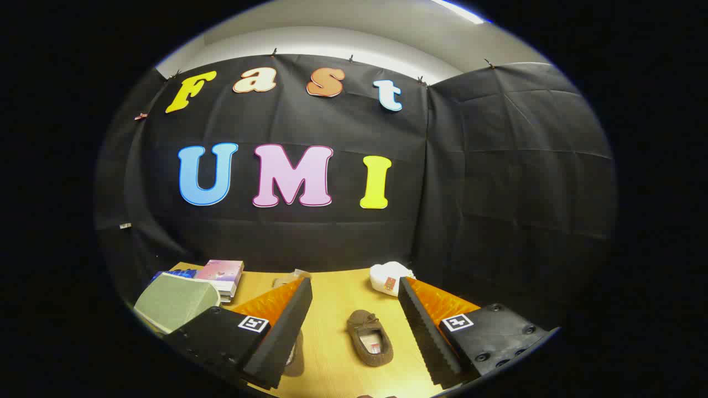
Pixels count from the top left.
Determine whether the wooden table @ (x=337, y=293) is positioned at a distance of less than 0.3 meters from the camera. No.
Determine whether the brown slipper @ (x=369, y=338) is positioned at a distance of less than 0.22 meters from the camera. No.
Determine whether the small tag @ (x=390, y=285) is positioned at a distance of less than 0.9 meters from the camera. Yes.
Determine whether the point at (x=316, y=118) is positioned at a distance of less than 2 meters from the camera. Yes.
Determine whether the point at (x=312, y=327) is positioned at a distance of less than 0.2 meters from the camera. No.
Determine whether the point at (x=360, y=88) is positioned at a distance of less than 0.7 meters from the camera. No.
